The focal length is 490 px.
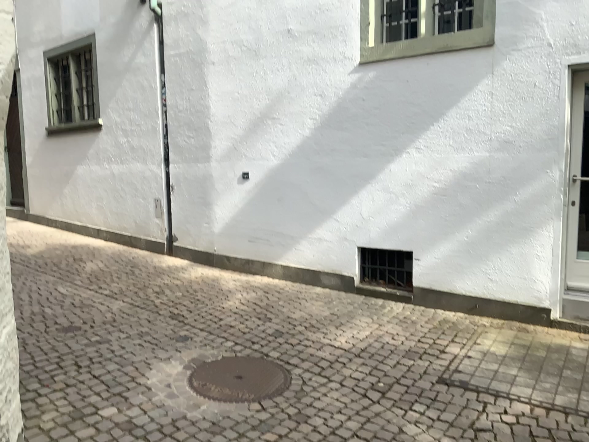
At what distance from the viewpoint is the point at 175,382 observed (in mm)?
3492

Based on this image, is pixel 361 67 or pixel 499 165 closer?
pixel 499 165

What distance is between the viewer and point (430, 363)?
12.3 ft

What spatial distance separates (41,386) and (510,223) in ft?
12.6

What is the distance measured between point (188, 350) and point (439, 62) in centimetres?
337

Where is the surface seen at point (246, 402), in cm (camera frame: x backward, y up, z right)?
(-325, -120, -29)

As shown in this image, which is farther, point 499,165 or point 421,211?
point 421,211

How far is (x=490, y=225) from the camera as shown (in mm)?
4332

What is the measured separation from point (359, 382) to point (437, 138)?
2342mm

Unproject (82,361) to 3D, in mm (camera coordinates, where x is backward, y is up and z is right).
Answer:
(-3729, -1066, -1573)

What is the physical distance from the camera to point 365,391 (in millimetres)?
3402

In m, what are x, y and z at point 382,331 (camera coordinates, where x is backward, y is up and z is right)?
(-4.39, -0.99, 0.83)

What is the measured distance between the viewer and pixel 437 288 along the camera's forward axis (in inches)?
184

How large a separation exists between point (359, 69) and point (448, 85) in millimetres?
943

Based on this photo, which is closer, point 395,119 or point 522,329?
point 522,329

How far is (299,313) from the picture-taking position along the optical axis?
4945mm

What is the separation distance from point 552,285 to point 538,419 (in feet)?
4.88

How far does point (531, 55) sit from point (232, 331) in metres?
3.49

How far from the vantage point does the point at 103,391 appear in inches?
129

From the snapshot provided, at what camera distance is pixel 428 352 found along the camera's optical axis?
3.93 m

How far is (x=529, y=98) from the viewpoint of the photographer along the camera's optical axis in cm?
406
